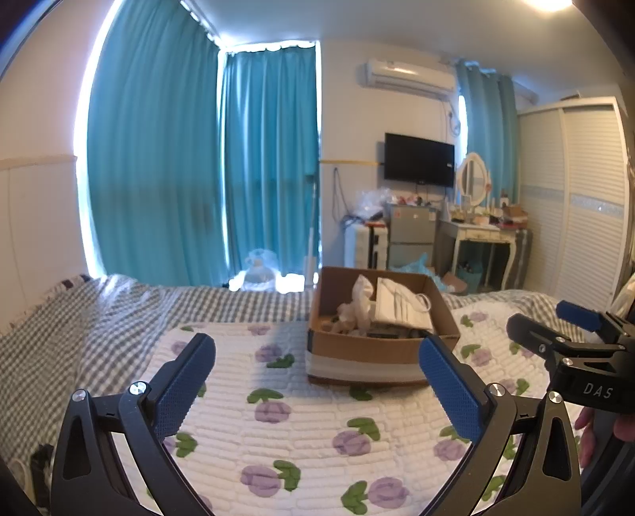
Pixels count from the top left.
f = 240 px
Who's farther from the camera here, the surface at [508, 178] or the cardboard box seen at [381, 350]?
The surface at [508, 178]

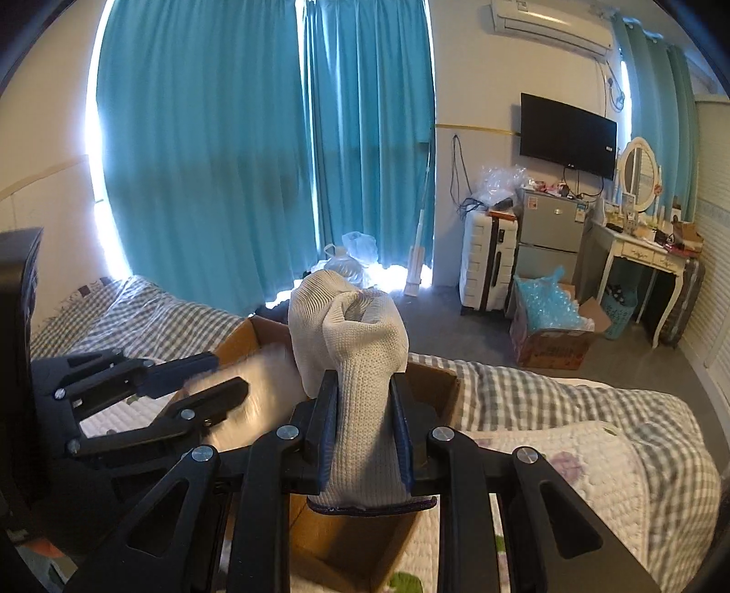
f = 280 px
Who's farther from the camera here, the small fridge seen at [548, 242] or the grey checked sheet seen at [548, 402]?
The small fridge

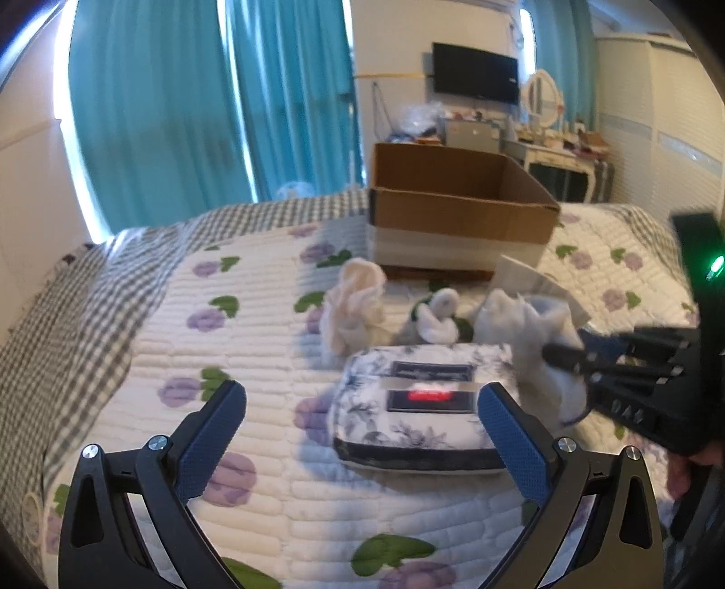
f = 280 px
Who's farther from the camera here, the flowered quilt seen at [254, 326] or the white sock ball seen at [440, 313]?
The flowered quilt

